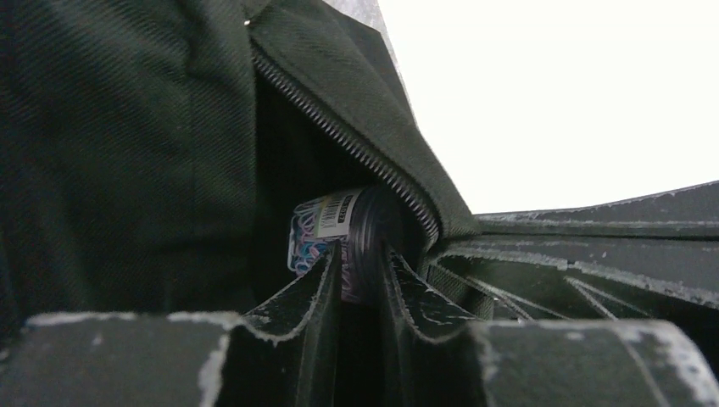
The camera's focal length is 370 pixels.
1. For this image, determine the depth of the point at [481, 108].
0.608 meters
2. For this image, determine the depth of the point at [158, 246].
0.126 meters
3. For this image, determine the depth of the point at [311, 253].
0.151 meters
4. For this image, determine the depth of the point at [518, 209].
0.672 meters
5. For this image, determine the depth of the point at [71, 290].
0.110 meters
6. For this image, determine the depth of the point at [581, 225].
0.099 meters
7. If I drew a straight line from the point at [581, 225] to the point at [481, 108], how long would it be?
0.552 meters
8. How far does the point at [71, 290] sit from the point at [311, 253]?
0.079 meters
